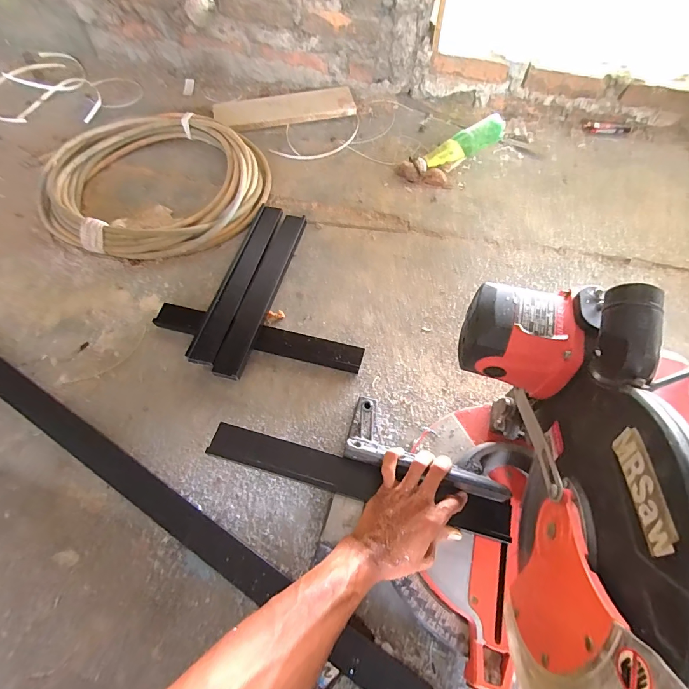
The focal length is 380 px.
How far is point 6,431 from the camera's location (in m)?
0.59

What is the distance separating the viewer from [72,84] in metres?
0.94

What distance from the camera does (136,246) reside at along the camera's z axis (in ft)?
2.41

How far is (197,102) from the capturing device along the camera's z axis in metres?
1.00

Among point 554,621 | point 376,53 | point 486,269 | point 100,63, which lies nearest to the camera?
point 554,621

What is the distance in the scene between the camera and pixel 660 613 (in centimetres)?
21.8

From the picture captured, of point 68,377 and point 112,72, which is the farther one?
point 112,72

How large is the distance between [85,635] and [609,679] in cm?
56.5

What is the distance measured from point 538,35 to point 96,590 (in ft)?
4.64

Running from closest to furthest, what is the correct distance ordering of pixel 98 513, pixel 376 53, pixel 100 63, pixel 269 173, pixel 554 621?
1. pixel 554 621
2. pixel 98 513
3. pixel 269 173
4. pixel 376 53
5. pixel 100 63

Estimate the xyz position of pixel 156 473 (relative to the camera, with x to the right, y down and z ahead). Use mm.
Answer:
(-280, 192, 569)

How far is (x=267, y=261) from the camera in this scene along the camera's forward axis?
750 millimetres

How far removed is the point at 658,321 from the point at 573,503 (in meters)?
0.17

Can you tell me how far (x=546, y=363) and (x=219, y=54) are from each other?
109.7 cm

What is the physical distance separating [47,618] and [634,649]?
62.4 centimetres

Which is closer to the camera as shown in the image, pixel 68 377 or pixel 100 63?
pixel 68 377

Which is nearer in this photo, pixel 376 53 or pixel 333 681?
pixel 333 681

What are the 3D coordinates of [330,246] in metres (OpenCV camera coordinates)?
(-0.028, -0.199, 0.778)

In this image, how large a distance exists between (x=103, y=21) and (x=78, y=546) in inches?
47.05

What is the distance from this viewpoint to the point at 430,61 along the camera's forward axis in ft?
3.05

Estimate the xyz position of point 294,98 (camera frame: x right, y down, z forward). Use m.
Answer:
(-0.122, -0.598, 0.932)

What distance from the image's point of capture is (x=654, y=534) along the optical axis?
23.7 cm

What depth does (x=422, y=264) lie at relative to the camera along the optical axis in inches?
29.97
